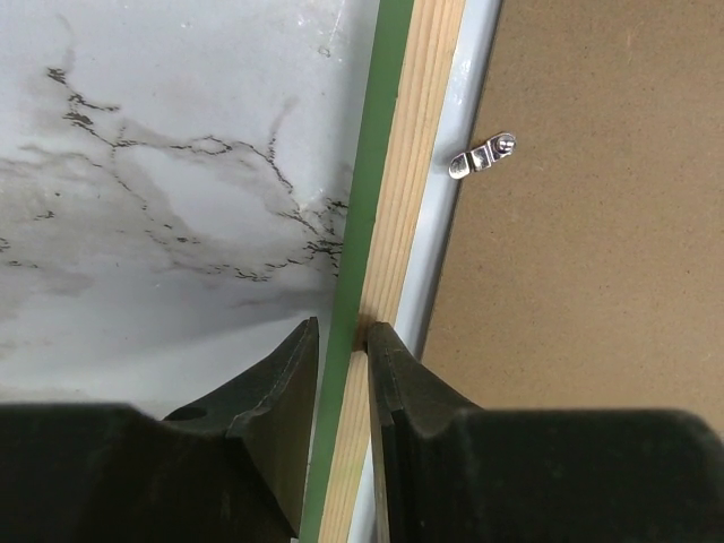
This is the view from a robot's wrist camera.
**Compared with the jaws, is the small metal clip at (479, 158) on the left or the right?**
Right.

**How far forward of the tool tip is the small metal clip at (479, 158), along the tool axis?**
2.1 in.

